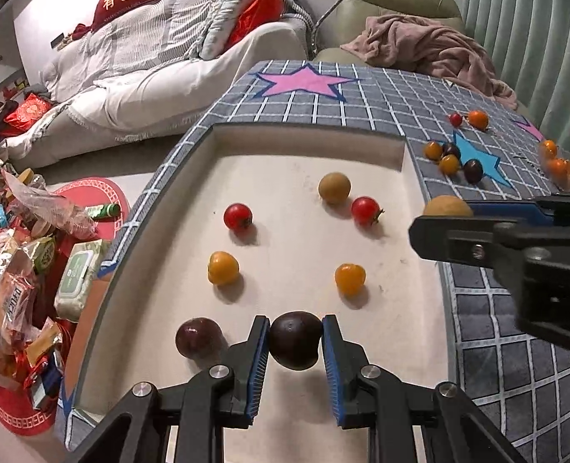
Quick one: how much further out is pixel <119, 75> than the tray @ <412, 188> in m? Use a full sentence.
With the tray @ <412, 188> set to zero depth, pixel <119, 75> sits at 1.051 m.
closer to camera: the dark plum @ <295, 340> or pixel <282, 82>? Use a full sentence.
The nearer to the camera, of the dark plum @ <295, 340> and pixel <282, 82>, is the dark plum @ <295, 340>.
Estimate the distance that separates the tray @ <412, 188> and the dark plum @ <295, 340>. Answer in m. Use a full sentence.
Taking depth into account, the tray @ <412, 188> and the dark plum @ <295, 340> are 0.173 m apart.
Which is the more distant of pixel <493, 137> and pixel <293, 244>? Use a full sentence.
Of the two, pixel <493, 137> and pixel <293, 244>, the farther is pixel <493, 137>.
